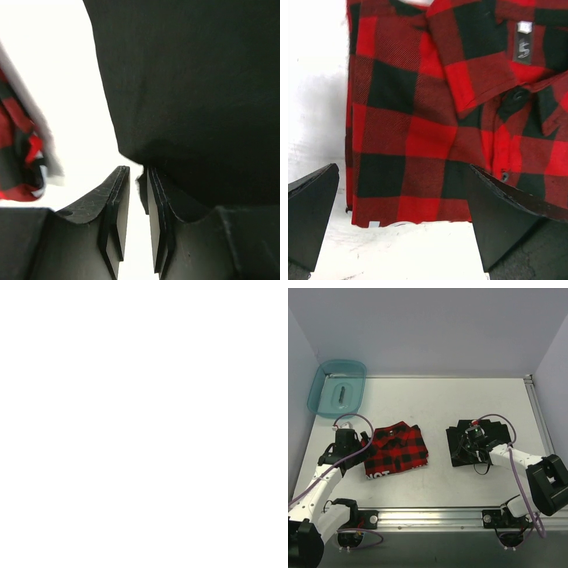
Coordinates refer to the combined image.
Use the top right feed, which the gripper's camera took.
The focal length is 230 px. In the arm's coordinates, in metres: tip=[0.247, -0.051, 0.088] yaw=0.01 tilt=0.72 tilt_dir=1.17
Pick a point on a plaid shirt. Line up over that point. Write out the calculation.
Plaid shirt: at (416, 134)
Where the gripper would land: (386, 151)
Gap right in the picture ≈ 0.025 m
Gap up in the picture ≈ 0.013 m
Picture right, in the arm's axes = (cos(yaw), sin(yaw)) = (cos(0.01), sin(0.01)) = (1.000, 0.010)
Picture up, in the arm's axes = (-sin(yaw), cos(yaw)) = (-0.010, 1.000)
Move = gap right × picture right + gap up × picture up = 0.025 × (1.000, 0.010) + 0.013 × (-0.010, 1.000) = (0.025, 0.013) m
Goal = tip + move = (0.247, -0.051) + (0.025, 0.013) = (0.272, -0.038) m
Length of the move = √(0.025² + 0.013²) = 0.028 m
Lined up to begin with (within 0.02 m)? 0.028 ≥ 0.02, so no
